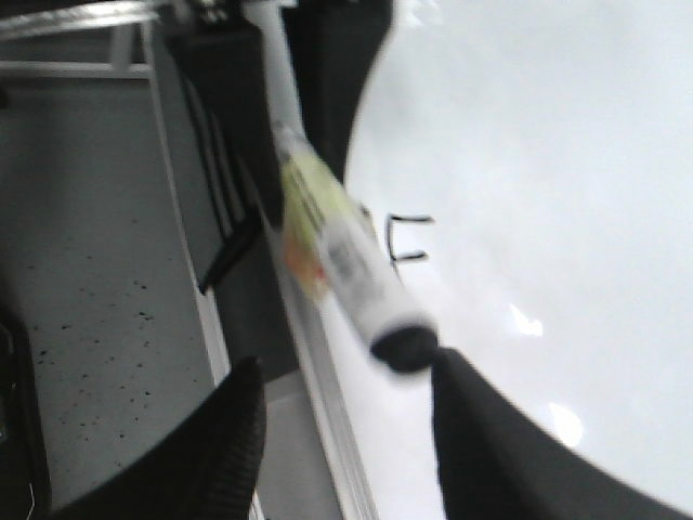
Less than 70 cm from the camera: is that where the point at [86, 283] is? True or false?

false

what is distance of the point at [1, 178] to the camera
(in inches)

41

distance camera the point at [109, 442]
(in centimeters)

95

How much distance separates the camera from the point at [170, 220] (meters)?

1.14

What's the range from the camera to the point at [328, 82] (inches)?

6

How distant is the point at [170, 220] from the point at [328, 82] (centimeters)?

106

